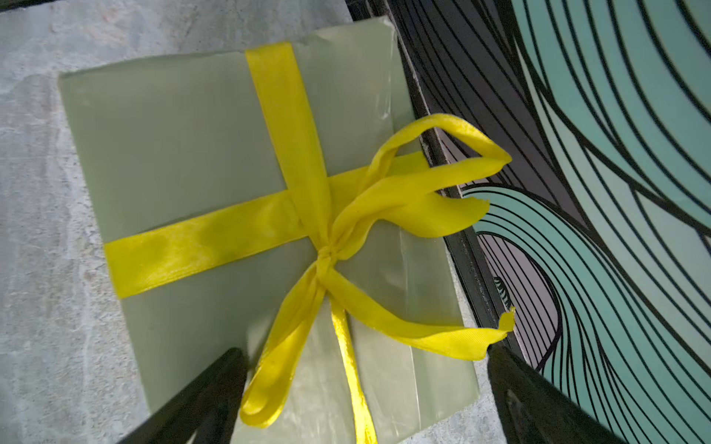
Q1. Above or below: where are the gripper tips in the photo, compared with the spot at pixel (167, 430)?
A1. The gripper tips appear above the spot at pixel (167, 430) in the photo.

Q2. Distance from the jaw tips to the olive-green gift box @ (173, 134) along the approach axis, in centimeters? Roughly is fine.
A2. 3 centimeters in the pointing direction.

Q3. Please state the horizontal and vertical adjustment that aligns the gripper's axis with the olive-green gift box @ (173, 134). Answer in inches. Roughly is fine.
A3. Move 3 inches left and 3 inches up.

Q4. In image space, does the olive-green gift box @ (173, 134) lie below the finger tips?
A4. No.

